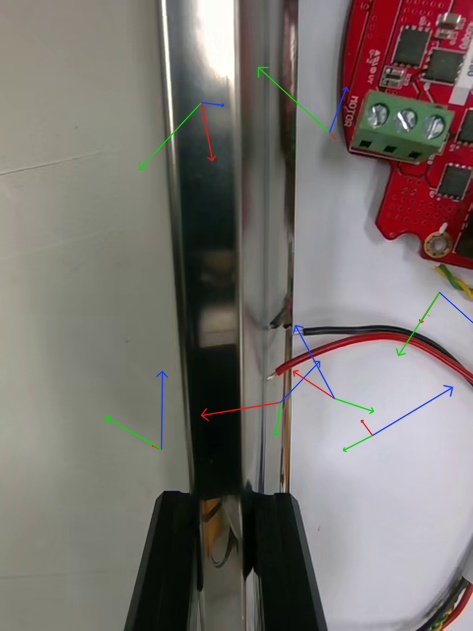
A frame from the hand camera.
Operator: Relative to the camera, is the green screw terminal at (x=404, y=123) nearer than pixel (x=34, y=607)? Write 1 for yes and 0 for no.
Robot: 1
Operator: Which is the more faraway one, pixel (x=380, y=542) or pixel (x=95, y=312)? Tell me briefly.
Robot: Pixel (x=380, y=542) sits farther back.
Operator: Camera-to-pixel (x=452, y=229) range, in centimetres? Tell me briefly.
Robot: 8.4 cm, roughly.
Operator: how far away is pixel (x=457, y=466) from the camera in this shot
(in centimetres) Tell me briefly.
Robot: 11.7 cm or so.
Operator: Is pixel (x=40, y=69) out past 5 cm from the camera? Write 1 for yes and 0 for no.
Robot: 1
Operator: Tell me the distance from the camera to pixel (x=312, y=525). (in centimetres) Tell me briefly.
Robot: It's roughly 12.6 cm from the lens.
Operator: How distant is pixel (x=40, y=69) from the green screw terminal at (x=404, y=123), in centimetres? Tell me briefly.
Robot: I get 7.4 cm.
